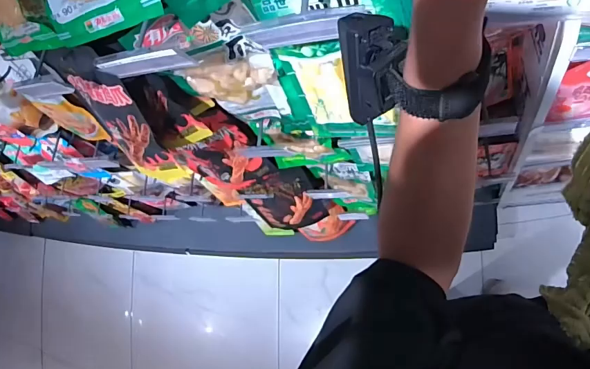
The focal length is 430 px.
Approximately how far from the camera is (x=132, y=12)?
1.254 feet

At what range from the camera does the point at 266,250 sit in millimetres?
1671

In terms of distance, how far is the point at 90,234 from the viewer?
1997 millimetres

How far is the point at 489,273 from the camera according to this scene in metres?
1.53

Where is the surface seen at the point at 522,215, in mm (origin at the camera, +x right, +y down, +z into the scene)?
(901, 152, 1533)

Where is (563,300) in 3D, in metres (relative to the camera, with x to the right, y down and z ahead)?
(0.249, 0.122, 0.338)

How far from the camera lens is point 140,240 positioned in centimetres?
193.9

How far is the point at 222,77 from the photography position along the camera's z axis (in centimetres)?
54.2

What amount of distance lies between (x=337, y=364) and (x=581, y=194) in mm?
273

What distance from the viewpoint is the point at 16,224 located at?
2.18 meters

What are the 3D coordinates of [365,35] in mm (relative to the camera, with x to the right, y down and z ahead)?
(43, -91, 247)

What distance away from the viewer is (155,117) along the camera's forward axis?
625 millimetres

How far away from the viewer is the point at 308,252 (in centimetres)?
159.1
